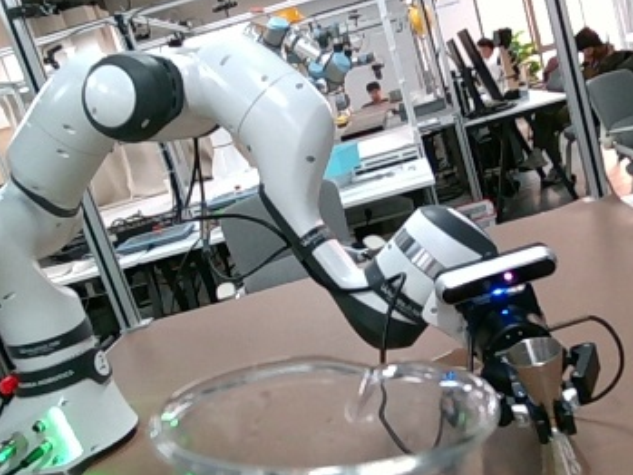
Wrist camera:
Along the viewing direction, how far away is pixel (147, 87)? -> ~81.6 cm
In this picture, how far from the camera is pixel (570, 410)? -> ~59.5 cm
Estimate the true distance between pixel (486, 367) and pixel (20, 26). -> ~139.3 cm
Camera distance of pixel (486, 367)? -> ~62.8 cm
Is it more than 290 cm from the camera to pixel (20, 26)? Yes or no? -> No
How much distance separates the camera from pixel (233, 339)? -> ~140.9 cm
